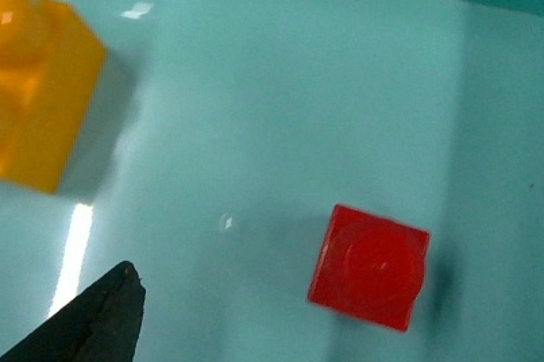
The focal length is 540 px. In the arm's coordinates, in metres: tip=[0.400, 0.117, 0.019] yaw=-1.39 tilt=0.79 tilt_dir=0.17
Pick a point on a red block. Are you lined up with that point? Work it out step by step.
Red block: at (370, 269)
Going straight down, the gripper lands at: (349, 272)
Error right in the picture ≈ 0.005 m
Error up in the picture ≈ 0.001 m
Picture right, in the arm's axes = (cos(yaw), sin(yaw)) = (cos(-1.39), sin(-1.39)) = (0.180, -0.984)
Picture up, in the arm's axes = (-sin(yaw), cos(yaw)) = (0.984, 0.180)
Move = error right · picture right + error up · picture up = 0.005 · (0.180, -0.984) + 0.001 · (0.984, 0.180) = (0.002, -0.005) m
New position = tip + move = (0.400, 0.117) + (0.002, -0.005) = (0.402, 0.112) m
Length of the move = √(0.002² + (-0.005)²) = 0.005 m
Lined up (within 0.02 m)? 0.005 < 0.02, so yes
